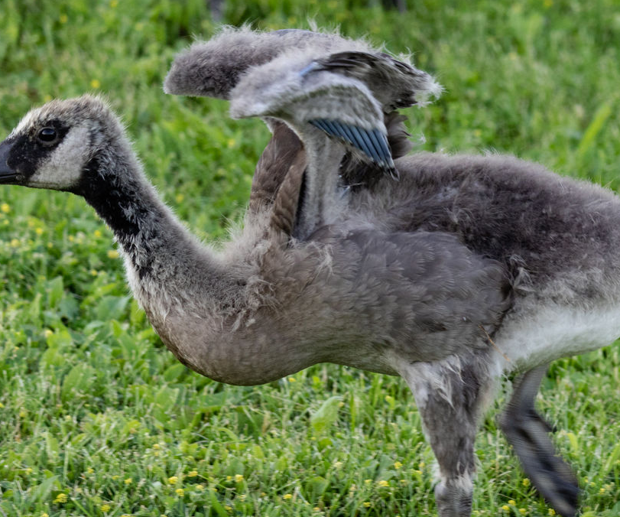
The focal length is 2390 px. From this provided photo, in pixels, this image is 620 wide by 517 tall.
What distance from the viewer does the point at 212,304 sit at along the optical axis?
7856 mm

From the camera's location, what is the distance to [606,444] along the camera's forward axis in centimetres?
953

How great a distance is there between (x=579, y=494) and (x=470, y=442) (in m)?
1.17

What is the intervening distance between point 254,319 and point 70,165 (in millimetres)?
836

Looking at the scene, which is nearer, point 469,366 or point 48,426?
point 469,366

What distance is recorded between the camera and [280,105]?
6.93 m

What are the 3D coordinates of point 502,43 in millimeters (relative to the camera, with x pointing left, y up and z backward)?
(-1258, 1400, -15594)

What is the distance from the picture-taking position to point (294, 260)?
7710 millimetres

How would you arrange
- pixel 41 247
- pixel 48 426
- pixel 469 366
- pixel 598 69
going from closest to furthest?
pixel 469 366 → pixel 48 426 → pixel 41 247 → pixel 598 69

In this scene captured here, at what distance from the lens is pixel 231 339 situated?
7.75 m

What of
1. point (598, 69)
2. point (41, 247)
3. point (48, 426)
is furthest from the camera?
point (598, 69)

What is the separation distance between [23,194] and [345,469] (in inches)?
134

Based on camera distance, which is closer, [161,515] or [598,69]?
[161,515]

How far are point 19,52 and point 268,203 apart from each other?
6352 millimetres

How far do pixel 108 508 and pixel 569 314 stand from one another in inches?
71.3

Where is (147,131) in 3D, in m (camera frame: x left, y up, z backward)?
(0.92, 0.72, -13.57)

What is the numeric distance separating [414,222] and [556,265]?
0.49 m

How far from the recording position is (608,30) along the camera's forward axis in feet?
52.1

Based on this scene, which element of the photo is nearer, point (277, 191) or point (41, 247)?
point (277, 191)

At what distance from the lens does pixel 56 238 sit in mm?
11607

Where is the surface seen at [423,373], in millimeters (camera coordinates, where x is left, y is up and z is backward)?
(-369, -373, -7744)

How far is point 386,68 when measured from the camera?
7.29 meters

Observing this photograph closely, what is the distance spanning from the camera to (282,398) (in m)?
9.94
